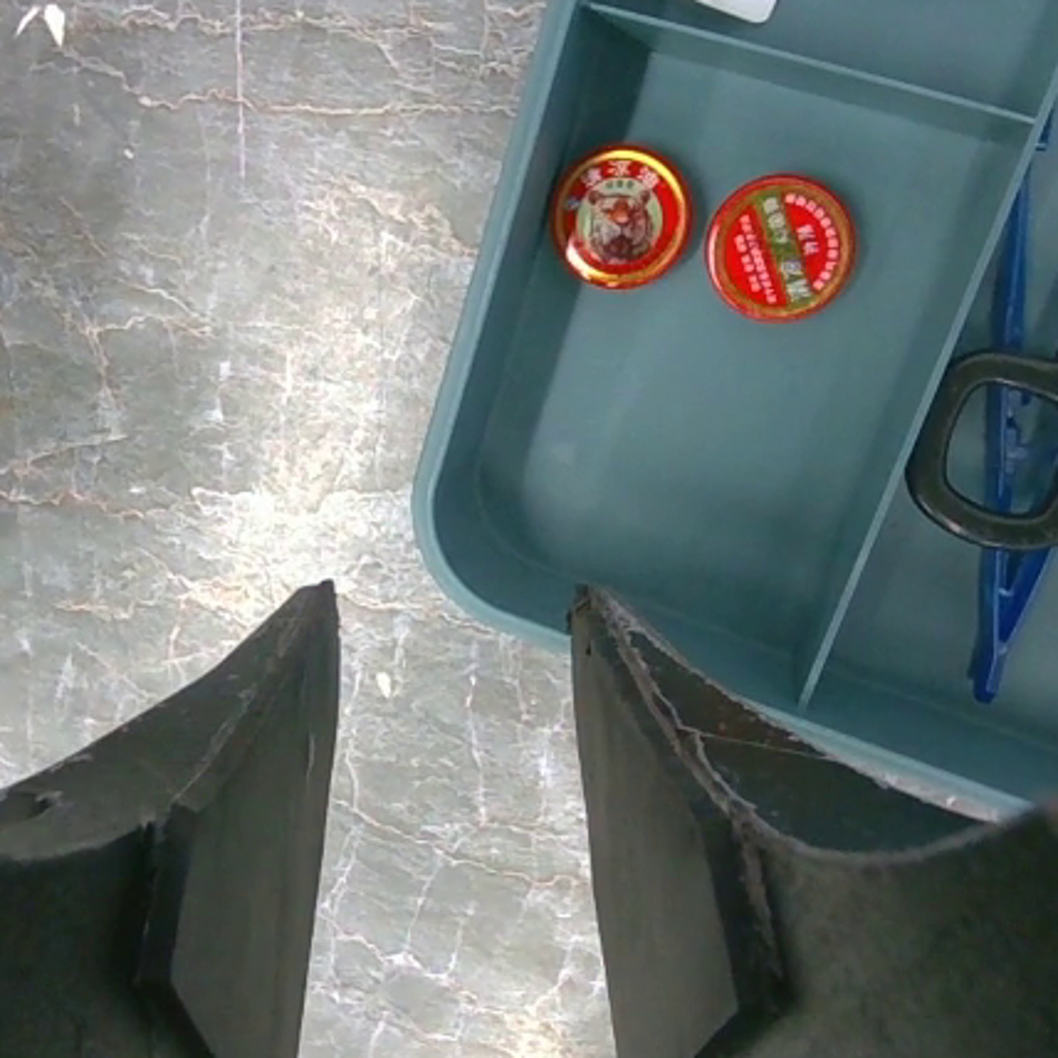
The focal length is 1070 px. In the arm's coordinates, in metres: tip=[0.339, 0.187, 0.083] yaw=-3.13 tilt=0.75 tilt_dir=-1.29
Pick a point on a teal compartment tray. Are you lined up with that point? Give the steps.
Teal compartment tray: pixel (668, 438)
Spot straight below the gripper: (542, 508)
Error right in the picture ~ 0.025 m
Error up in the picture ~ 0.015 m
Picture right, in the arm's axes = (cos(yaw), sin(yaw)) = (cos(-3.13), sin(-3.13)) = (-1.000, -0.012)
Picture up, in the arm's axes = (-sin(yaw), cos(yaw)) = (0.012, -1.000)
Move = error right * picture right + error up * picture up = 0.025 * (-1.000, -0.012) + 0.015 * (0.012, -1.000) = (-0.025, -0.015) m
New position = tip + move = (0.339, 0.187) + (-0.025, -0.015) = (0.314, 0.172) m
Distance to move = sqrt((-0.025)**2 + (-0.015)**2) = 0.029 m
Lined up (within 0.02 m)? 0.029 >= 0.02, so no
